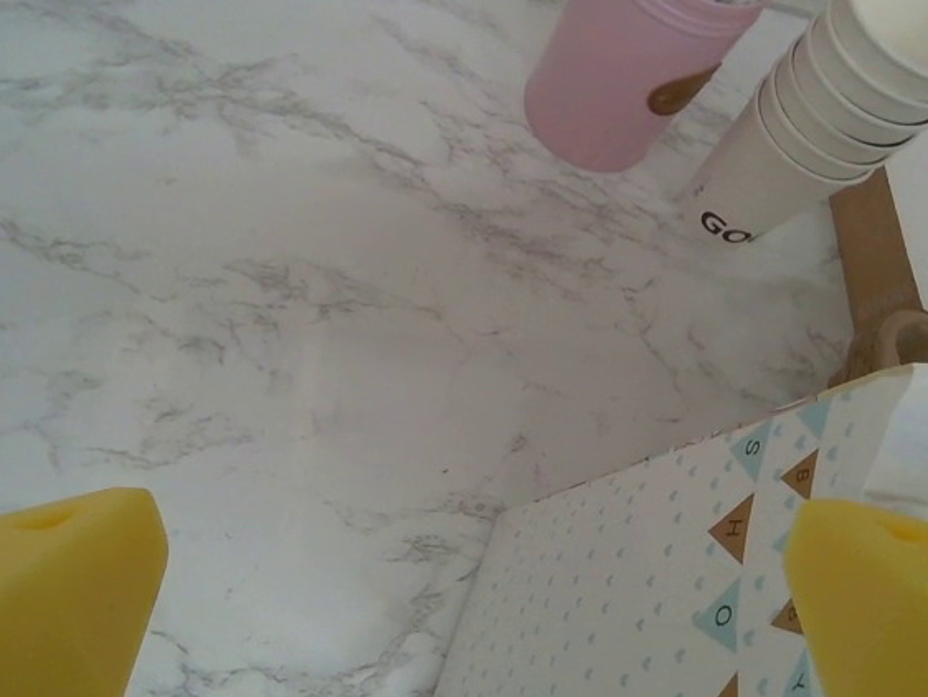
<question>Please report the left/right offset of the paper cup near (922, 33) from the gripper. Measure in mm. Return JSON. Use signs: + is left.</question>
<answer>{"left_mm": -230}</answer>
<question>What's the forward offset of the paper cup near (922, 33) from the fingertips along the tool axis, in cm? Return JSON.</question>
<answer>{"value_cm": 30.2}</answer>
